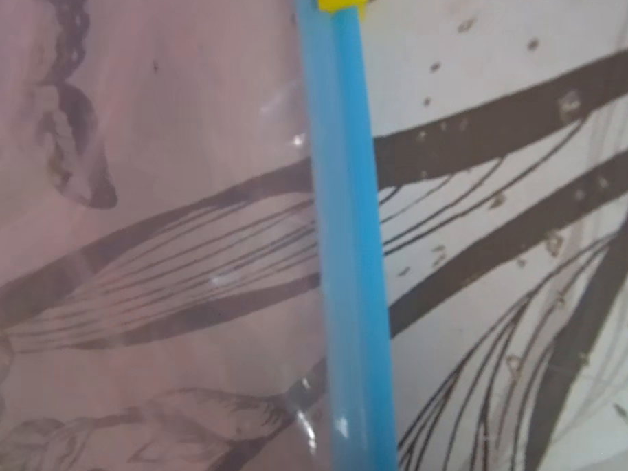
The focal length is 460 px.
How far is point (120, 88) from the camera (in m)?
0.111
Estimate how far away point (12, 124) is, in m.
0.122
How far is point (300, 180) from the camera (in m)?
0.099
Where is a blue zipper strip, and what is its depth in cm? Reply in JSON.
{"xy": [363, 447], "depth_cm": 9.3}
